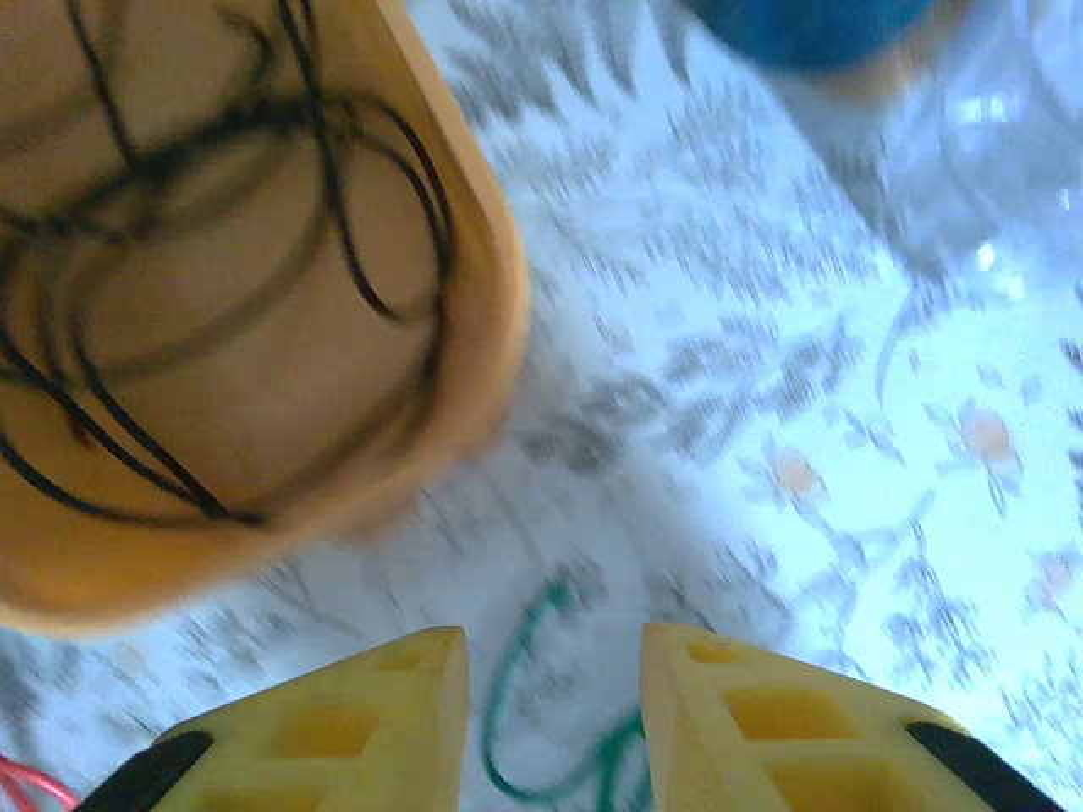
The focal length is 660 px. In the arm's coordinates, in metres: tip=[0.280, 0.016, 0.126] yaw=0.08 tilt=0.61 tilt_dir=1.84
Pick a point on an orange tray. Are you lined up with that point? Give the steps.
Orange tray: pixel (491, 323)
Going straight down, the gripper lands at: (598, 576)
Offset right in the image ≈ -0.019 m
Offset up in the image ≈ 0.062 m
Image right, in the arm's axes = (cos(yaw), sin(yaw)) = (cos(0.08), sin(0.08)) = (0.997, 0.080)
Image up, in the arm's axes = (-sin(yaw), cos(yaw)) = (-0.080, 0.997)
Move = offset right * image right + offset up * image up = -0.019 * (0.997, 0.080) + 0.062 * (-0.080, 0.997) = (-0.024, 0.060) m
Goal = tip + move = (0.280, 0.016) + (-0.024, 0.060) = (0.256, 0.076) m
Length of the move = sqrt((-0.024)^2 + 0.060^2) = 0.065 m
Lined up (within 0.02 m)? 0.065 >= 0.02, so no
